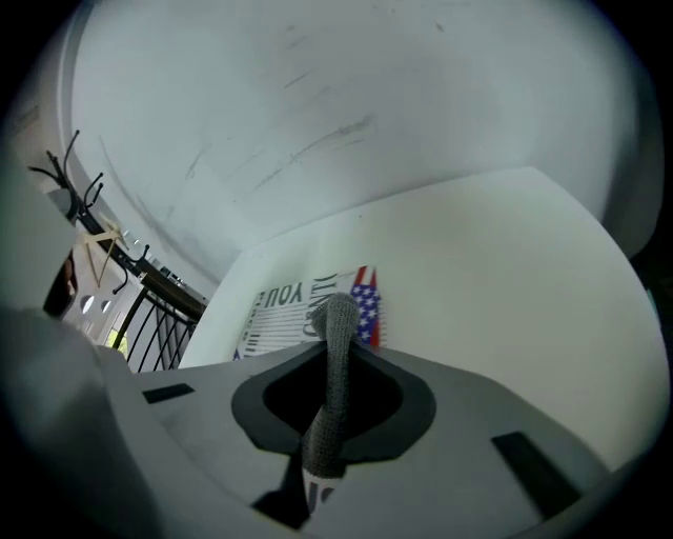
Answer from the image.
Q1. Distance between point x=472, y=304 and the point at x=333, y=368 please
[centimeters] Tell me briefly.
A1. Somewhere around 12.4 cm.

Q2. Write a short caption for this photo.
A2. Gripper over a flag-patterned item on a white surface

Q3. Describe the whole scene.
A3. A gripper with a grey knit-textured piece in the middle faces a white surface against a scuffed pale wall. A flat white item printed with lettering and a stars-and-stripes design rests on the surface. Dark hooks and a black railing can be seen on the left.

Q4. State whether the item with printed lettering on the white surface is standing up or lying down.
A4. Lying down

